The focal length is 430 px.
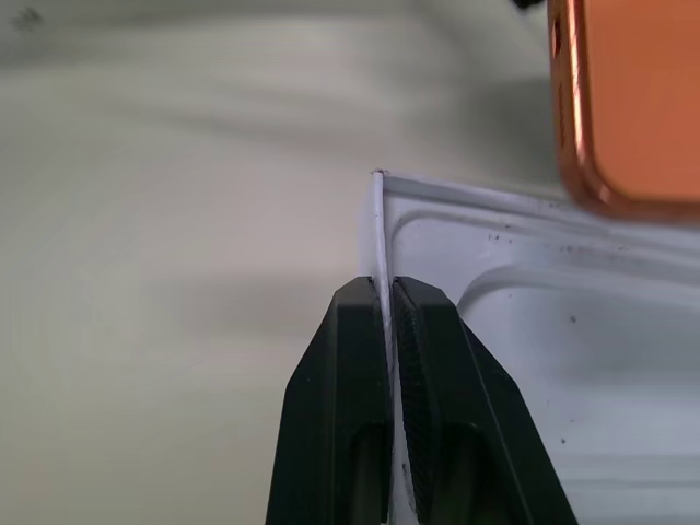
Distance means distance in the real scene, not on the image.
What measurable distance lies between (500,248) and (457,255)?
0.044 ft

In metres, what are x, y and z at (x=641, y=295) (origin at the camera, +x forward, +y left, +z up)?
(0.122, -0.085, -0.010)

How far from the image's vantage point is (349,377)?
0.211 ft

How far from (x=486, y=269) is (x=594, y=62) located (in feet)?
0.17

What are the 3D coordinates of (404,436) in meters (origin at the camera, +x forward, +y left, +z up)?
(0.074, -0.010, -0.030)

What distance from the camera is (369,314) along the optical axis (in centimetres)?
7.5

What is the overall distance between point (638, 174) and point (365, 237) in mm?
61

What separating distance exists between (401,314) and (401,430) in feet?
0.07

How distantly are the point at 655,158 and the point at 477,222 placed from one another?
0.04 meters

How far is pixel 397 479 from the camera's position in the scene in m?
0.07

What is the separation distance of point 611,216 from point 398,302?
0.05 metres

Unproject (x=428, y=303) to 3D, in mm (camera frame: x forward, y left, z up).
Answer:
(77, -15, -7)

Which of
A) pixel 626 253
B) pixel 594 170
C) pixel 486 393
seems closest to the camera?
pixel 486 393

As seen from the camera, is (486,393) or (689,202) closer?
(486,393)

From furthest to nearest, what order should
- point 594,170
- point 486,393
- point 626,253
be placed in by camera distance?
point 626,253, point 594,170, point 486,393

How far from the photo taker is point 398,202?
11.1 cm

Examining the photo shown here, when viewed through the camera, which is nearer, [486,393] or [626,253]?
[486,393]

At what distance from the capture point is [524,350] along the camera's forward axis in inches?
4.25

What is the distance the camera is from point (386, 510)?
6.4cm

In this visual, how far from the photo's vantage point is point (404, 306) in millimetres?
79

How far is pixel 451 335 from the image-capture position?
2.77 inches

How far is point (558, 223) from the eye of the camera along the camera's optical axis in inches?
4.73
